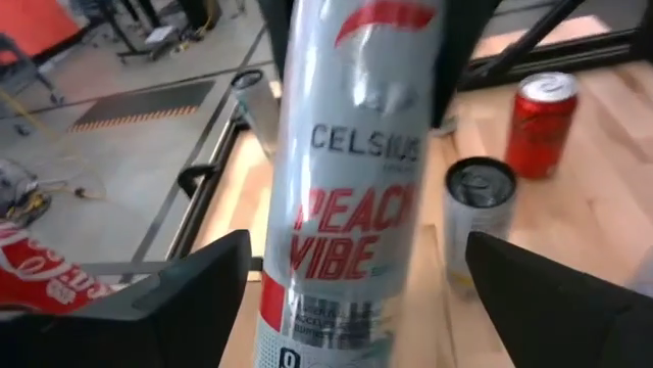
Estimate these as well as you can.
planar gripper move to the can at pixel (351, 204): 0.3cm to the left / 1.6cm up
